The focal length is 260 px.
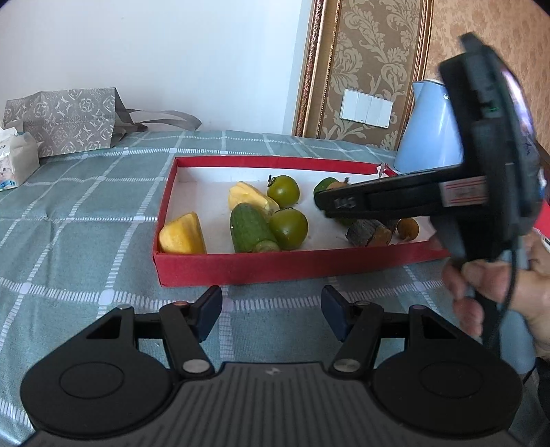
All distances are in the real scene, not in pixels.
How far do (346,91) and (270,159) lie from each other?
1.531 feet

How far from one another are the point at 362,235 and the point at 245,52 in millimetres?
649

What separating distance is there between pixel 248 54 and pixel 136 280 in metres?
0.69

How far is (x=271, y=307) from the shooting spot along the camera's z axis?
0.18 meters

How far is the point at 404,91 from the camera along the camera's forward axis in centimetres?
65.2

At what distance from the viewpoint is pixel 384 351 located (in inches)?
5.92

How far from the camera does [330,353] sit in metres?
0.15

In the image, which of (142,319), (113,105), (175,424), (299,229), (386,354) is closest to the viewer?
(175,424)

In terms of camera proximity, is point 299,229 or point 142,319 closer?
point 142,319

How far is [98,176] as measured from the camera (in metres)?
0.31

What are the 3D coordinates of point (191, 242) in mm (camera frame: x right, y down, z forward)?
(-55, 9, 170)

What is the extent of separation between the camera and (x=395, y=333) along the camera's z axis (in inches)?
3.38

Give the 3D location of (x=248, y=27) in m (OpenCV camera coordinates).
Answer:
(-0.067, -0.568, 0.555)

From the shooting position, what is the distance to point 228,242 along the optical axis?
0.749 feet

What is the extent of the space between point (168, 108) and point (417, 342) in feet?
2.55

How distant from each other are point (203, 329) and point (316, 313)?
104mm

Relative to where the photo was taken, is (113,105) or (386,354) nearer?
(386,354)

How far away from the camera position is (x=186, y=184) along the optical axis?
30.7cm

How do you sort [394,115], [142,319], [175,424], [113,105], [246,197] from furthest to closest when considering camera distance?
[394,115] → [113,105] → [246,197] → [142,319] → [175,424]

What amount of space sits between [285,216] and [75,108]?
1.474ft

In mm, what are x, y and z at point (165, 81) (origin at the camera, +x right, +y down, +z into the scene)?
(-302, -422, 598)

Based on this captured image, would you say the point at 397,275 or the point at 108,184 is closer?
the point at 397,275

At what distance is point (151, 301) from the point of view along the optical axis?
165 millimetres
